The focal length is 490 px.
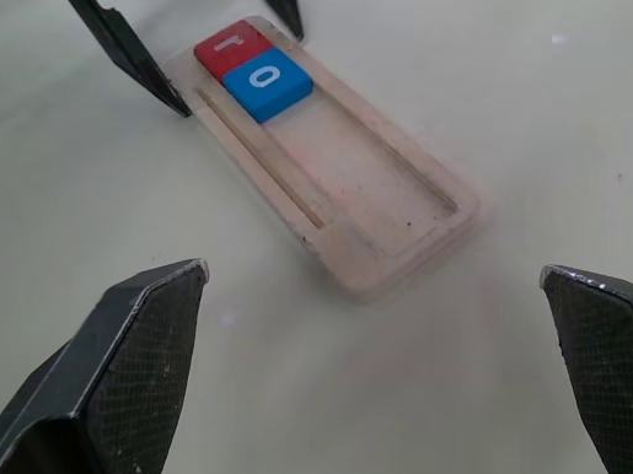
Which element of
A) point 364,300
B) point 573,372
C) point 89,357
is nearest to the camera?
point 89,357

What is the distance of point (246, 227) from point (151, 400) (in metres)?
0.123

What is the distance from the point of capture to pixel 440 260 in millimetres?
162

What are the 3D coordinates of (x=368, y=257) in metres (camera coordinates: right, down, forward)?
(0.018, 0.007, 0.170)

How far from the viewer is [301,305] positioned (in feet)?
0.547

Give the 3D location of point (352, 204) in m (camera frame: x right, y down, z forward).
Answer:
(0.014, -0.012, 0.184)

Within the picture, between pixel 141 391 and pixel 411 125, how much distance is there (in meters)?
0.159

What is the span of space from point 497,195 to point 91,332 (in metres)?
0.143

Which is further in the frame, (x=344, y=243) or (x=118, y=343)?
(x=344, y=243)

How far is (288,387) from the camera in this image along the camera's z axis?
0.149 metres

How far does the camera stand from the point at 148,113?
0.801 feet

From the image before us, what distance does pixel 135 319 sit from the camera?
69mm

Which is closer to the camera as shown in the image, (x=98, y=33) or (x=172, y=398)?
(x=172, y=398)

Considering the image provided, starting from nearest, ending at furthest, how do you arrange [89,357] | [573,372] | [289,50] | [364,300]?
[89,357], [573,372], [364,300], [289,50]

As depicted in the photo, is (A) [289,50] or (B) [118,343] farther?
(A) [289,50]

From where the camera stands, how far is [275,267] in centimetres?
17.8

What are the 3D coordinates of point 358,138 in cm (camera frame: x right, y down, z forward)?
(1.7, -4.1, 20.2)

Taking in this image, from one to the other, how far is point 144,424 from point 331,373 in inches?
3.43

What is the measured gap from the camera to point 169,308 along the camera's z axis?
81 mm

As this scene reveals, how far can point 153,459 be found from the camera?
0.072m

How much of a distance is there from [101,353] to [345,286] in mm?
110

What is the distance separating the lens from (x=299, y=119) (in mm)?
217

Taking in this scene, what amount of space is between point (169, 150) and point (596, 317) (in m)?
0.194
